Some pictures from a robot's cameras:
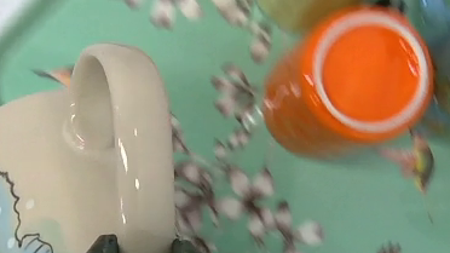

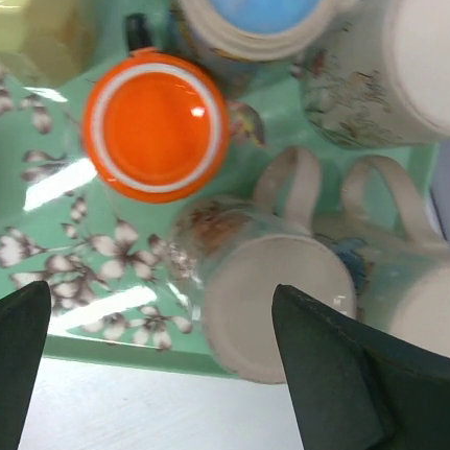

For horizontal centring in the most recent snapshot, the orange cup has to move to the right.
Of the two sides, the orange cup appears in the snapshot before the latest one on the right.
